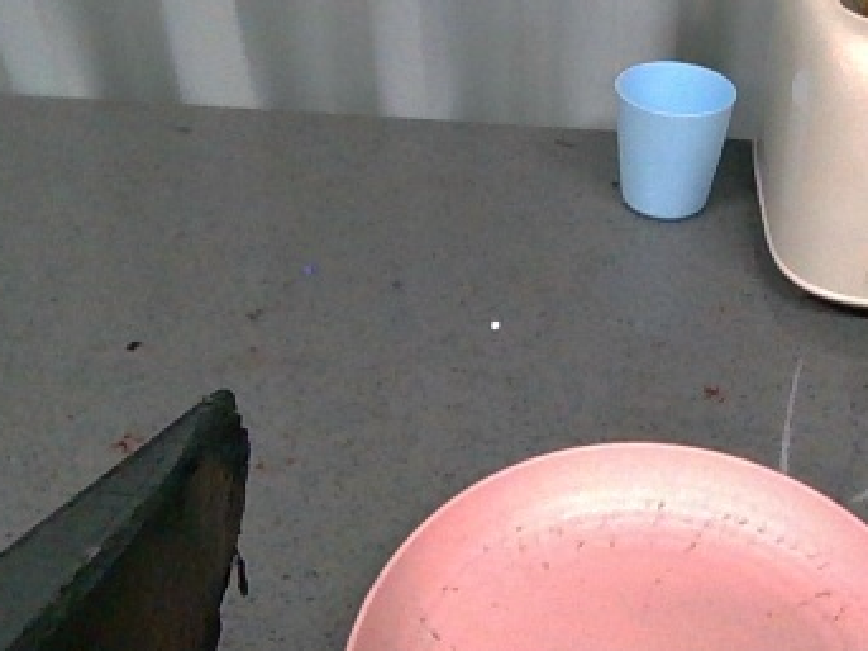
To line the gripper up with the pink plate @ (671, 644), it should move 32 millimeters to the right and 272 millimeters down.
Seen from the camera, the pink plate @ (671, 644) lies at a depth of 394 millimeters.
